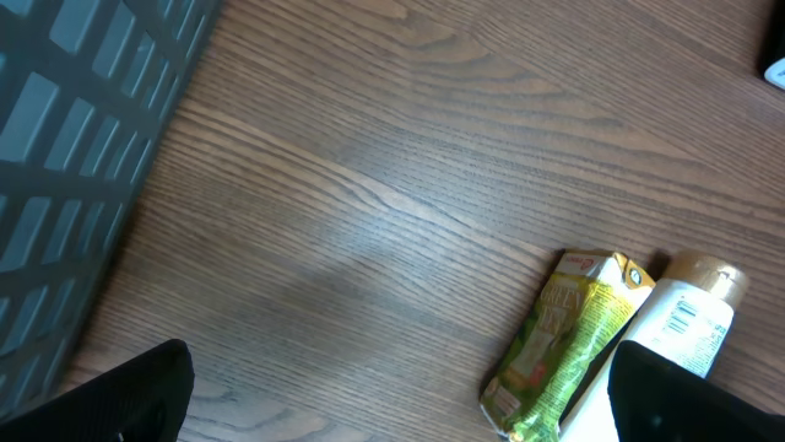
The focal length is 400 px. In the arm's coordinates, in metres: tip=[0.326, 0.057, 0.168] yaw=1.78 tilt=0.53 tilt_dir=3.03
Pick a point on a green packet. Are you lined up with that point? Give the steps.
Green packet: pixel (597, 287)
Where the gripper would land: (344, 283)
Offset right in the image ≈ 0.152 m
Offset up in the image ≈ 0.002 m
Image right, in the arm's axes = (cos(yaw), sin(yaw)) = (cos(1.78), sin(1.78)) = (-0.208, 0.978)
Image up, in the arm's axes = (-sin(yaw), cos(yaw)) = (-0.978, -0.208)
Move = offset right * image right + offset up * image up = 0.152 * (-0.208, 0.978) + 0.002 * (-0.978, -0.208) = (-0.034, 0.148) m
New position = tip + move = (0.326, 0.057) + (-0.034, 0.148) = (0.292, 0.205) m
Distance to move = sqrt((-0.034)^2 + 0.148^2) = 0.152 m
Lined up (within 0.02 m)? 0.152 >= 0.02, so no
